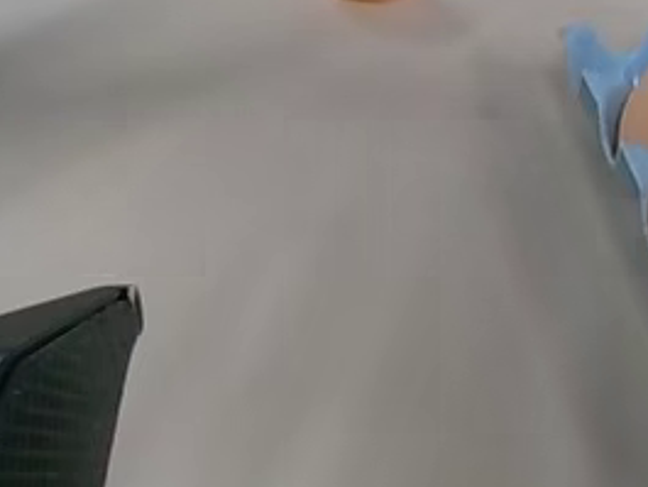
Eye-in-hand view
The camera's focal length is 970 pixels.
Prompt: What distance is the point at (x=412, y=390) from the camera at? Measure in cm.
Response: 23.8

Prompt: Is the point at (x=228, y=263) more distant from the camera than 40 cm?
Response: no

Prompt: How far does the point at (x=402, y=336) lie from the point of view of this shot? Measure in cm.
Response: 25.3

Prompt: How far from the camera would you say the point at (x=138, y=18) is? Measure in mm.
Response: 415

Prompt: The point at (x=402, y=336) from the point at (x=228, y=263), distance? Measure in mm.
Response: 58

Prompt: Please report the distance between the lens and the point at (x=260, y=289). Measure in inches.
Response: 10.7

